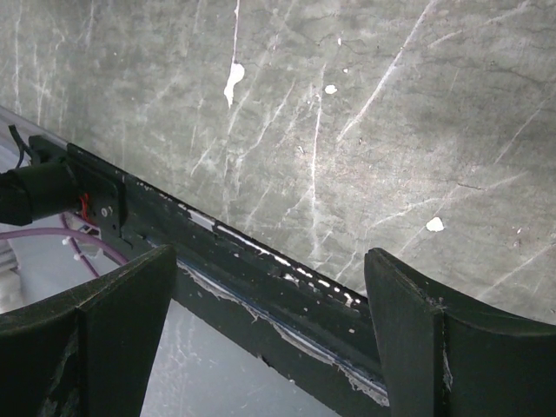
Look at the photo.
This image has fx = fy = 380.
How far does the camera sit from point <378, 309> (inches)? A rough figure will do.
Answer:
5 inches
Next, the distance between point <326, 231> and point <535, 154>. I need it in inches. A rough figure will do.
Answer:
5 inches
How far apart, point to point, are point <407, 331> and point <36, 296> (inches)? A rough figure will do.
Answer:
31 inches
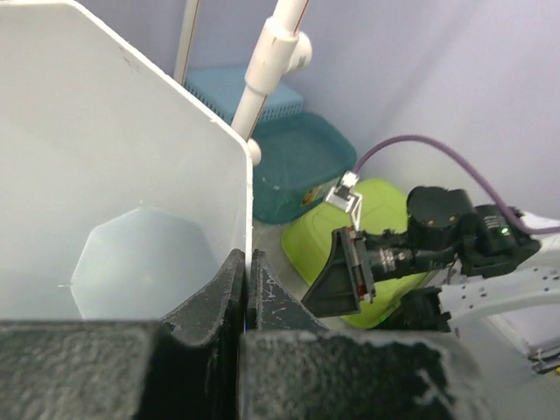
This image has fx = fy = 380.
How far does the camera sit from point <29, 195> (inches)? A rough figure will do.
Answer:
9 inches
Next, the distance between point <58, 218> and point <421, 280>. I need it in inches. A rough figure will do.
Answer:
26 inches
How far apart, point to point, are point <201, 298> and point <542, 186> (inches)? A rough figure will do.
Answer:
33 inches
